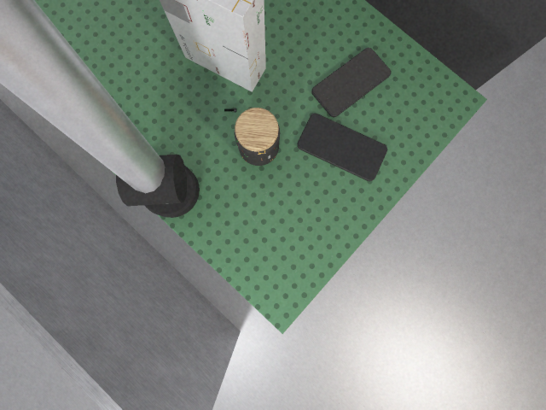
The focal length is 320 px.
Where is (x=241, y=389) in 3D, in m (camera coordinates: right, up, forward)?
(-0.115, -0.680, 1.179)

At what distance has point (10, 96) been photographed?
1.32 metres

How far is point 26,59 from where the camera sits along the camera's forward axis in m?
0.22

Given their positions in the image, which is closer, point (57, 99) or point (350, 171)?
point (57, 99)

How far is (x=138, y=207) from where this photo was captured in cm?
126.4

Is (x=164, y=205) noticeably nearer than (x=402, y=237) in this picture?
Yes

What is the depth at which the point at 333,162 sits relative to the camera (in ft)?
1.96

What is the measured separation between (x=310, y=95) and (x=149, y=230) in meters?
0.90

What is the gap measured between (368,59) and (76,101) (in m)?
0.54

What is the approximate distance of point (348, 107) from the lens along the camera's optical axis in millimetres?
614

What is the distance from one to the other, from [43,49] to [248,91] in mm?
431

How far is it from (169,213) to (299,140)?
27.3cm

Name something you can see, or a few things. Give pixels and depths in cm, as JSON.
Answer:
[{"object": "phone", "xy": [342, 147], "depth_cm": 60.1}, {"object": "jar", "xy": [258, 136], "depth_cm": 50.8}]

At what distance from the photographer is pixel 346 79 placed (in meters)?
0.62

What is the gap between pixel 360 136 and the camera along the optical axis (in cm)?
60.4

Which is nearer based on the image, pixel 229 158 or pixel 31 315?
pixel 31 315

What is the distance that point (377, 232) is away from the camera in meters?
1.26

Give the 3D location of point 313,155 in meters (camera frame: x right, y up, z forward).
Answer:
(0.077, 0.093, 0.605)
